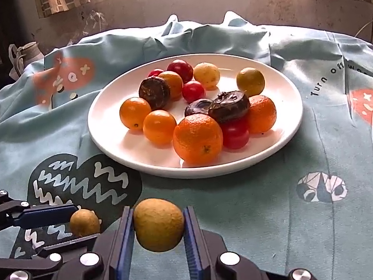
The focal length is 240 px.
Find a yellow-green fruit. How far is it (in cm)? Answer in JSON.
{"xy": [159, 224], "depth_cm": 10.8}
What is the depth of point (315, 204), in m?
0.17
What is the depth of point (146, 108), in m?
0.26
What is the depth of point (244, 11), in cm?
86.6
